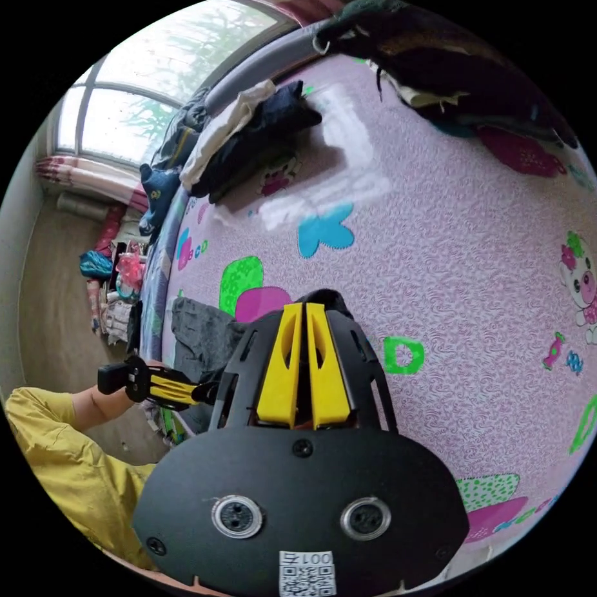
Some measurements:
Seen from the camera, of point <448, 343> and point <171, 436> the further one is point <171, 436>.
The distance between the lens and point <233, 156> is 27 centimeters.
In camera coordinates, point <200, 185> has a depth of 35 centimeters.
As far as I can tell, point <425, 256> is 15 centimeters from the camera.
The distance between the lens and point <156, 316> is 61 centimeters.
distance from point <233, 156> to point <156, 316> is roughly 65 centimeters
A string stretched from point <200, 185> to point <448, 343> would measure 53 centimeters.
